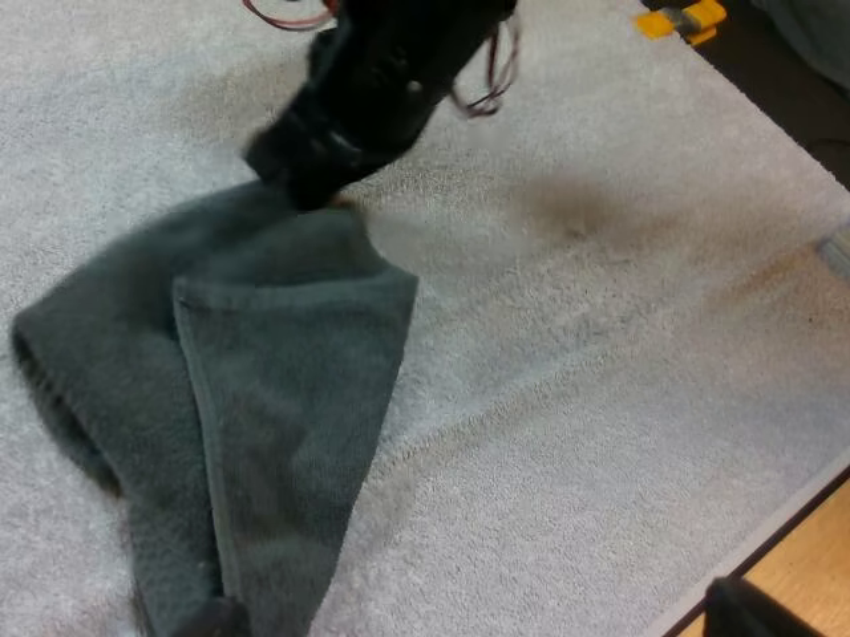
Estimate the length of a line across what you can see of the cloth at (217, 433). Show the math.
True size ~ 17.2 cm
Endpoints: (109, 489), (405, 337)
Apparent size = sqrt((405 - 109)**2 + (489 - 337)**2) = 333 px
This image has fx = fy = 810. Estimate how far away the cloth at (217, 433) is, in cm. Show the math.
Depth = focal length * true size / apparent size = 810 * 17.2 / 333 = 41.8 cm
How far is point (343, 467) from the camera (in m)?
0.41
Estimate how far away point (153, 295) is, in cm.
42.5
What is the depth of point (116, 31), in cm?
54.1
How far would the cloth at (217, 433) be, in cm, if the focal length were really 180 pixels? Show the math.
Depth = focal length * true size / apparent size = 180 * 17.2 / 333 = 9.3 cm
